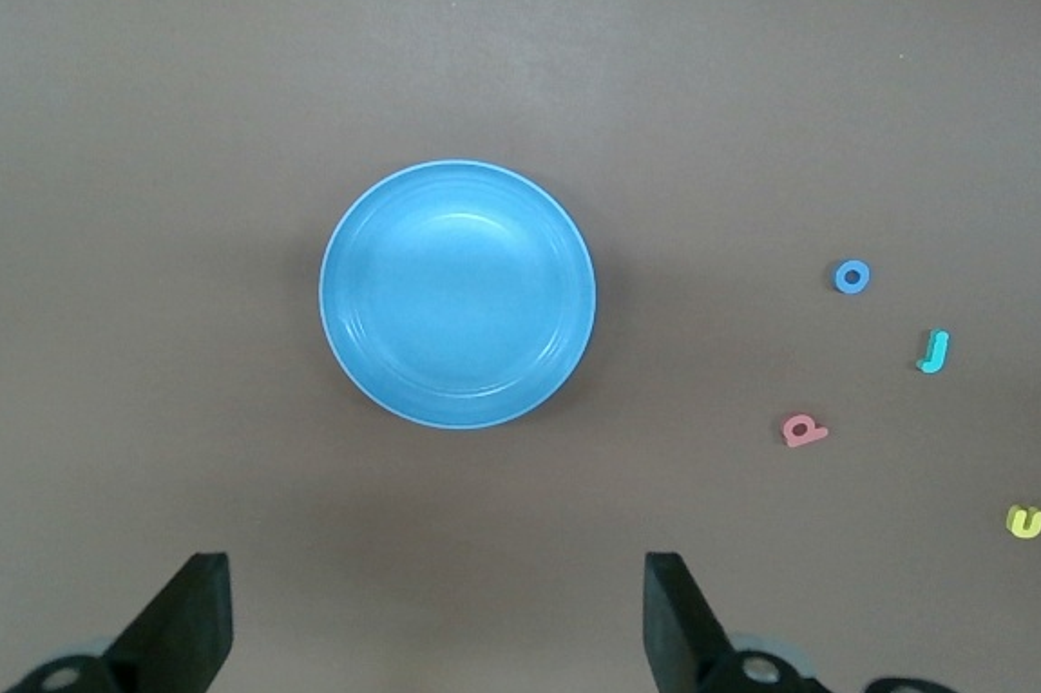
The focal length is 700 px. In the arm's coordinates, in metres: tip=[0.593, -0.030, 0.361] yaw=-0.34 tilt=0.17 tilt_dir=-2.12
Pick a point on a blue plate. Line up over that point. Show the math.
Blue plate: pixel (455, 272)
Spot straight below the gripper: (486, 262)
Gap right in the image ≈ -0.024 m
Gap up in the image ≈ -0.007 m
Image right, in the arm's axes = (cos(yaw), sin(yaw)) = (cos(-0.34), sin(-0.34)) = (0.943, -0.333)
Image up, in the arm's axes = (-sin(yaw), cos(yaw)) = (0.333, 0.943)
Move = gap right × image right + gap up × image up = -0.024 × (0.943, -0.333) + (-0.007) × (0.333, 0.943) = (-0.025, 0.001) m
Target = tip + move = (0.593, -0.030) + (-0.025, 0.001) = (0.568, -0.029) m
Distance to move = √((-0.025)² + 0.001²) = 0.025 m
Lined up already (within 0.02 m)? 0.025 ≥ 0.02, so no
